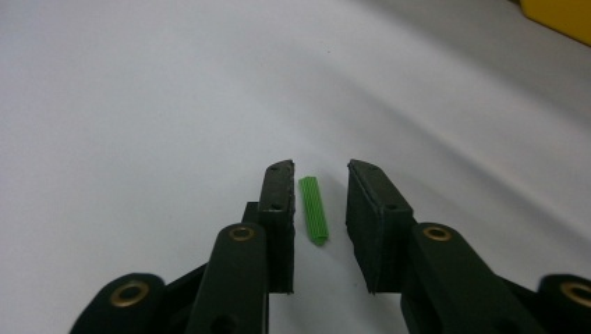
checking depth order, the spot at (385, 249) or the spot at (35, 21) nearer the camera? The spot at (385, 249).
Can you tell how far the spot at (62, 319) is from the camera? 10.8 centimetres.
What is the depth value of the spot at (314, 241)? 11.2 centimetres.
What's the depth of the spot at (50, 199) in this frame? 12.7 centimetres.
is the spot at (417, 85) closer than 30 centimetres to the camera Yes.
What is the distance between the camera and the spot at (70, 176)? 13.1 centimetres.
